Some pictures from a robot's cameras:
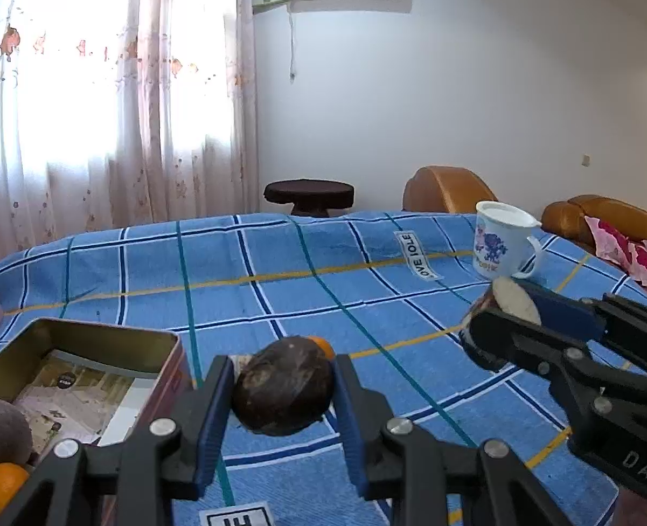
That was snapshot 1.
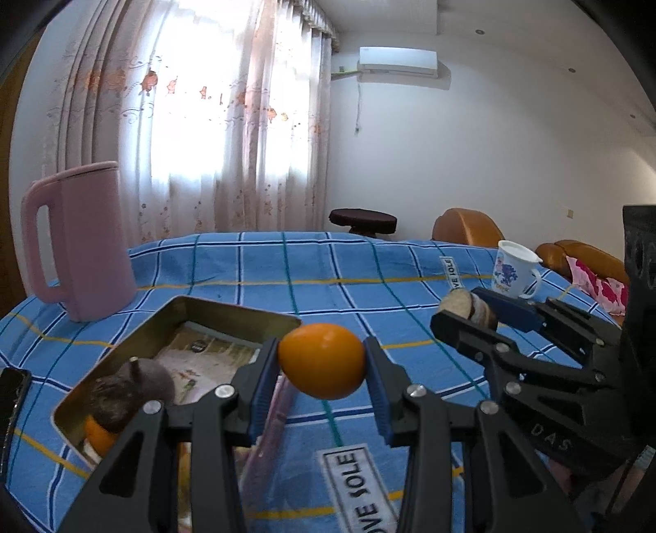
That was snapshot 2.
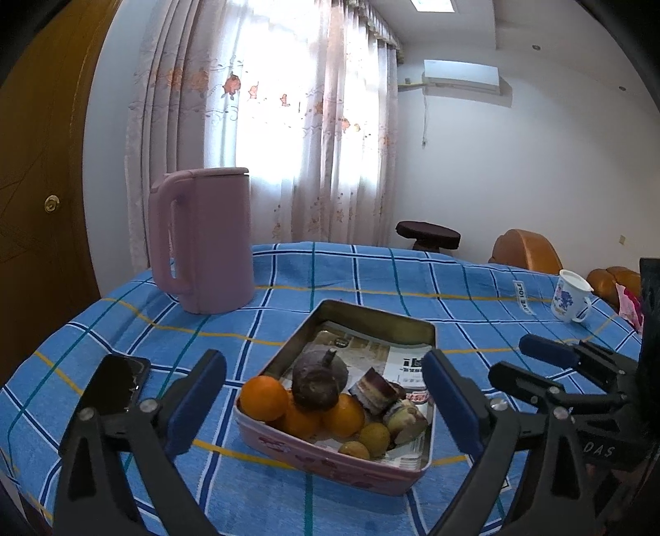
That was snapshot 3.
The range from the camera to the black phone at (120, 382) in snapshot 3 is 19.1 centimeters.
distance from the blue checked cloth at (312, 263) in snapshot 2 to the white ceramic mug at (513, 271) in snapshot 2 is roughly 38.1 centimeters
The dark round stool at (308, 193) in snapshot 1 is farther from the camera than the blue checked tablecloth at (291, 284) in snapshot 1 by 166.6 centimeters.
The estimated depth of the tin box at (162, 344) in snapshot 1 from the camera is 20.8 centimeters.
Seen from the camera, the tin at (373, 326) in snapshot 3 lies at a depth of 31.7 centimeters.
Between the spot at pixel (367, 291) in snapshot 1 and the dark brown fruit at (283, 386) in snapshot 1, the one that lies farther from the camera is the spot at pixel (367, 291) in snapshot 1.
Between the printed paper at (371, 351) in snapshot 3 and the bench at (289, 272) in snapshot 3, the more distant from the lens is the bench.
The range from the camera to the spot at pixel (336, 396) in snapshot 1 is 10.2 centimeters.
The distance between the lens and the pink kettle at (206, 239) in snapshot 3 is 31.9 centimeters.
